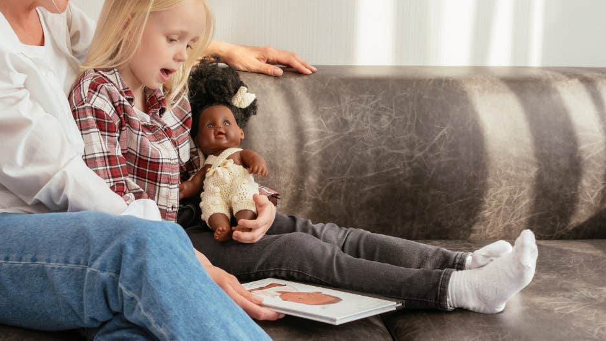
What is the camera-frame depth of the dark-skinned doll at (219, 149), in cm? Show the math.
Edges: (232, 67), (219, 241)
Real size parallel to the image plane ~ 37.5 cm
Size in the image = sqrt((232 - 219)**2 + (241 - 67)**2) = 174 px
Focal length ~ 830 px
Depth = focal length * real size / size in the image = 830 * 37.5 / 174 = 178.9 cm
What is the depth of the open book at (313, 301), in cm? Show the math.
Edges: (243, 283), (391, 311)
Real size parallel to the image plane ~ 26.1 cm
Size in the image = sqrt((391 - 243)**2 + (311 - 283)**2) = 151 px
Depth = focal length * real size / size in the image = 830 * 26.1 / 151 = 143.5 cm
